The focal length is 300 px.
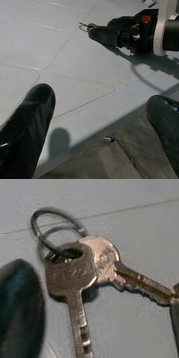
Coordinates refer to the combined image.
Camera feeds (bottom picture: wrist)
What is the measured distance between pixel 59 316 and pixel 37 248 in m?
0.029

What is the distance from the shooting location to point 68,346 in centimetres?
9.5

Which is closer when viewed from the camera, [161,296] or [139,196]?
[161,296]

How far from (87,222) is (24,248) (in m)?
0.030

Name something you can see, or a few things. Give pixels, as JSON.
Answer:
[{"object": "ring", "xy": [37, 230]}]

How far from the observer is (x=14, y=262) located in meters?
0.110

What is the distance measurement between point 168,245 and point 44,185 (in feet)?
0.214

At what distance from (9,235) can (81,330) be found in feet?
0.168

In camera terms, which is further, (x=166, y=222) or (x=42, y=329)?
(x=166, y=222)

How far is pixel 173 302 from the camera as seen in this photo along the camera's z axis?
0.344 feet

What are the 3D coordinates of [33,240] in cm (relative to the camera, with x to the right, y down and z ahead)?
(-2.2, -1.1, 12.1)

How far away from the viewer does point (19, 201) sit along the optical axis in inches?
5.37

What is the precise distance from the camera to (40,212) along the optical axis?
0.427 feet

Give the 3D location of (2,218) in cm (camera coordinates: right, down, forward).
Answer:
(-3.7, -2.1, 12.8)

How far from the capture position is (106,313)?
0.103 metres

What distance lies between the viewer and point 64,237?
0.124 meters

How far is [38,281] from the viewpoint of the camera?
0.111 m
